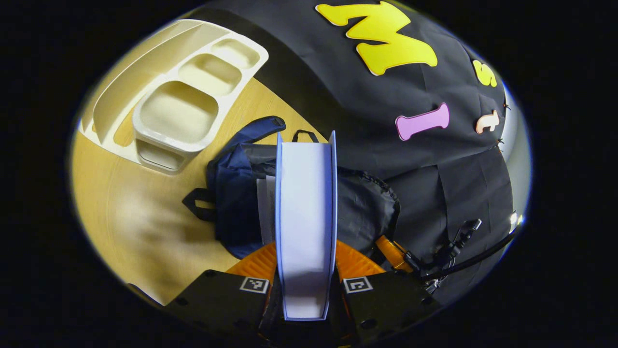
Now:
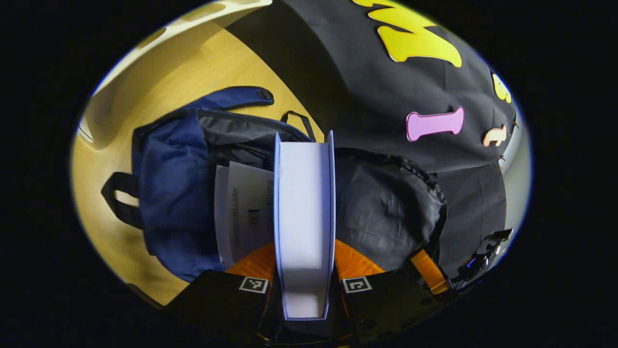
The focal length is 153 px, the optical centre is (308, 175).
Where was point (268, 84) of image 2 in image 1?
[280, 112]
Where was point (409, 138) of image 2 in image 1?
[402, 138]
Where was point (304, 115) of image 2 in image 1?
[311, 131]
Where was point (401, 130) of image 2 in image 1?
[394, 132]
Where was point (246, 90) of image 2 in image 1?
[264, 121]
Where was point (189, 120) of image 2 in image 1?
[238, 151]
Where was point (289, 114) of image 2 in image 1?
[299, 133]
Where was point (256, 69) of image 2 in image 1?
[269, 101]
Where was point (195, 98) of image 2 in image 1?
[233, 135]
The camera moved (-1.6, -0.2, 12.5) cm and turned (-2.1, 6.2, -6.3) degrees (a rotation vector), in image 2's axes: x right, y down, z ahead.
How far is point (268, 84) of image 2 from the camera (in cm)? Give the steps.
In image 1: (280, 112)
Lens distortion: too large to triangulate
Depth ≈ 33.3 cm
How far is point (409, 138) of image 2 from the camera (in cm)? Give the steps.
In image 1: (402, 138)
Lens distortion: too large to triangulate
Depth ≈ 50.9 cm
